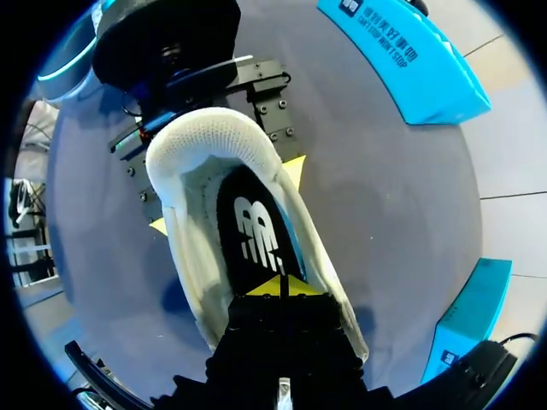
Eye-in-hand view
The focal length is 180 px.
- Estimate the distance that separates the black insole at x=252, y=225 and pixel x=383, y=194. (Unit: millimetres) Just the number.
= 161
- Tell me the distance from the viewpoint to the black insole at x=252, y=225. (Unit: millimetres) Just the number.
= 120
- Give the depth of pixel x=144, y=132 relative to the camera. (Unit: millimetres) Just the number.
= 83
- Quick one: depth of pixel x=383, y=194? (Unit: millimetres) Just the number.
= 194
- Report the depth value at pixel x=344, y=113. (Unit: millimetres) Just the number.
= 189
- camera to pixel x=312, y=73 distance pls
(Unit: millimetres) Just the number.
= 184
- Is pixel x=191, y=108 nearer than 40 mm to the camera or not? (Y/N)
= N
